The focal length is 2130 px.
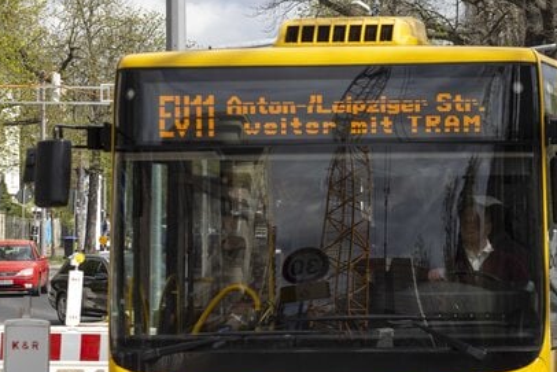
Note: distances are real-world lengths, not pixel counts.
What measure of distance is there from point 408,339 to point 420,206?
81 cm

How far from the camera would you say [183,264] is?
494 inches

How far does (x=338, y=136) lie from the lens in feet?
41.6

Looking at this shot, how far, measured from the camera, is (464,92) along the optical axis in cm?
1274

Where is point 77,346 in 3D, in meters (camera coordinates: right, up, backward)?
(-1.92, -1.53, -20.39)

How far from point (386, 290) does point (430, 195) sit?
2.12ft

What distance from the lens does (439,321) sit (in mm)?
12271

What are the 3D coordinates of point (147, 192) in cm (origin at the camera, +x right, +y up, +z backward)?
(-78, -4, -1276)

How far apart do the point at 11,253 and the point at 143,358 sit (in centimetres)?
5293

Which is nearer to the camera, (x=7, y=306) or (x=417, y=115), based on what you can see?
(x=417, y=115)

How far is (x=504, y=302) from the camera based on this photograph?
12411 millimetres

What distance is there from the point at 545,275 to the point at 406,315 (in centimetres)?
91

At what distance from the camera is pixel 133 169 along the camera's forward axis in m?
12.8

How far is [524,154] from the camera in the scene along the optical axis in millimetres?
12683

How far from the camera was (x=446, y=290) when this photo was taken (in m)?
12.3

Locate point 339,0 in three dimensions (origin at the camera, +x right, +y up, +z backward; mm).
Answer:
(1276, 3863, -44621)

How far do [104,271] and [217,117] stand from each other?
37.1 metres

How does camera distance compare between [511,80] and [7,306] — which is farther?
[7,306]

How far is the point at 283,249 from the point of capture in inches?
488

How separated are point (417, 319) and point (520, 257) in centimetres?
76
